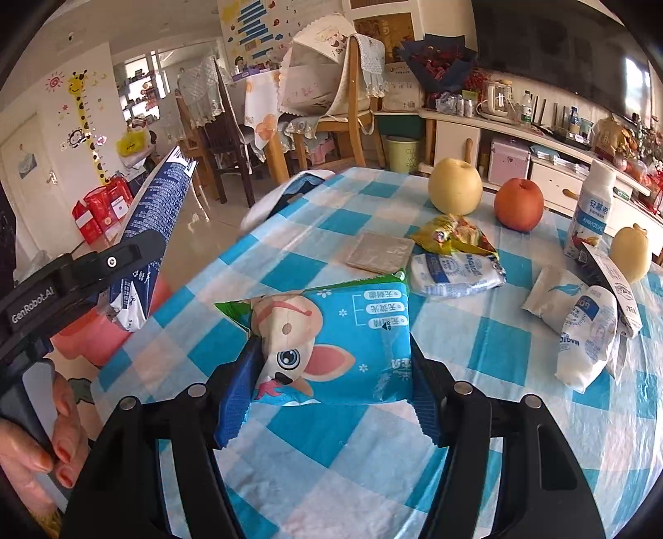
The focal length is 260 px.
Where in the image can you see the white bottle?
(591, 216)

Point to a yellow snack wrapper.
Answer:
(452, 236)

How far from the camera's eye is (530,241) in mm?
265

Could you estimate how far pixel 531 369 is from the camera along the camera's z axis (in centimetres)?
15.3

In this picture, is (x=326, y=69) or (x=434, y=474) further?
(x=326, y=69)

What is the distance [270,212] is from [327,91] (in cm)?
117.0

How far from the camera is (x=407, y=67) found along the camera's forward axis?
1.096m

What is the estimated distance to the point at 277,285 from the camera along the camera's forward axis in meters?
0.266

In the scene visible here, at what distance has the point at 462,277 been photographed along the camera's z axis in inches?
8.32

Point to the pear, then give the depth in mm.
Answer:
[455, 187], 286 mm

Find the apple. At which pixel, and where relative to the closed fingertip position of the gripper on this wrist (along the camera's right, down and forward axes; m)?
(518, 204), offset (0.236, -0.126, 0.126)

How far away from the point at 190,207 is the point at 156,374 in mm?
1940

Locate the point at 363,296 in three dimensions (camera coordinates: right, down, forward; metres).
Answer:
(0.013, 0.009, 0.107)

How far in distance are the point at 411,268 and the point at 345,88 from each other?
1.243 m

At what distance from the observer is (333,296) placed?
108 millimetres

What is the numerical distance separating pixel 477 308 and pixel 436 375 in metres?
0.162

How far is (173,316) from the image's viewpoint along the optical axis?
0.248 meters

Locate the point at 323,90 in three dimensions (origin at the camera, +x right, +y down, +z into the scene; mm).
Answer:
(-57, -1023, 1151)

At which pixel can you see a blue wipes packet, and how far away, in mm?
(332,344), 99 mm

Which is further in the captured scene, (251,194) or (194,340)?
(251,194)

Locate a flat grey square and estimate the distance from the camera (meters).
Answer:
(379, 257), 0.267 meters

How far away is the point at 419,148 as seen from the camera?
1343mm

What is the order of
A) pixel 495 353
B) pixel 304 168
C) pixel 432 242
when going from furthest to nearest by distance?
1. pixel 304 168
2. pixel 432 242
3. pixel 495 353
